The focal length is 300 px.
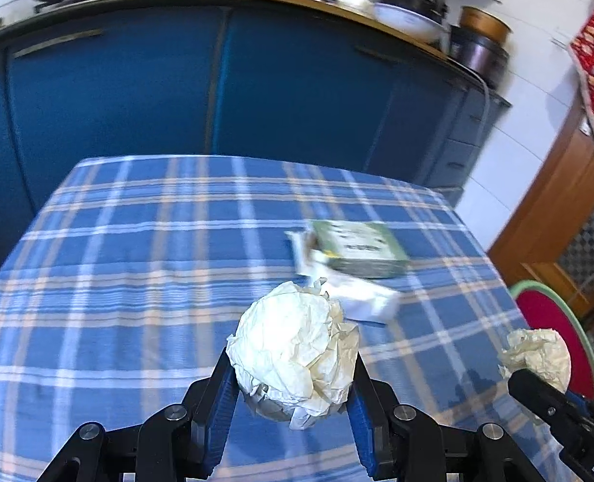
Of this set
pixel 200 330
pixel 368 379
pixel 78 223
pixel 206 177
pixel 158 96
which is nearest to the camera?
pixel 368 379

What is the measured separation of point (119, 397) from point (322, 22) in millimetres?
659

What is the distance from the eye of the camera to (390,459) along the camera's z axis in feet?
0.19

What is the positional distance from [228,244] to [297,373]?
0.20m

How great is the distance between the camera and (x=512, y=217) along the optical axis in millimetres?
1100

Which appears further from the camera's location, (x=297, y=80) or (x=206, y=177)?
(x=297, y=80)

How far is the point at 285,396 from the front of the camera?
0.270 ft

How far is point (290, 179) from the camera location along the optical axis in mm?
378

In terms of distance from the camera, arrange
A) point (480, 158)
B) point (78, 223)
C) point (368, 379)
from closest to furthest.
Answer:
point (368, 379) < point (78, 223) < point (480, 158)

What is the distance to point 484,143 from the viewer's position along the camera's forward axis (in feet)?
3.81

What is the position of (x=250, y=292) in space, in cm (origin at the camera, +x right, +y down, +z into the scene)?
(-3.7, 4.0, 23.1)

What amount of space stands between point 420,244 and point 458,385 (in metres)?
0.17

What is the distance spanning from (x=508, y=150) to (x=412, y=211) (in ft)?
3.72

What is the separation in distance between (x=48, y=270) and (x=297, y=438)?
0.819 ft

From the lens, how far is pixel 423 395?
0.19 m

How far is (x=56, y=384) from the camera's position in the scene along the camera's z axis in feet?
0.44

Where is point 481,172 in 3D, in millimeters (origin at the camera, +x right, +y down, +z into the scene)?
(886, -356, 1223)

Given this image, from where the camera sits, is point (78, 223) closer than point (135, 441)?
No

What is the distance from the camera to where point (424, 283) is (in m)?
0.28

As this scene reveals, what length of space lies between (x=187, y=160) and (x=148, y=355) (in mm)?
276

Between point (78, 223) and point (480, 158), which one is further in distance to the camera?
point (480, 158)

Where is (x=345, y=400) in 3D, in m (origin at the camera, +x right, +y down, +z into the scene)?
(0.016, 0.051, 0.086)

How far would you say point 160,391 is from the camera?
15.5cm
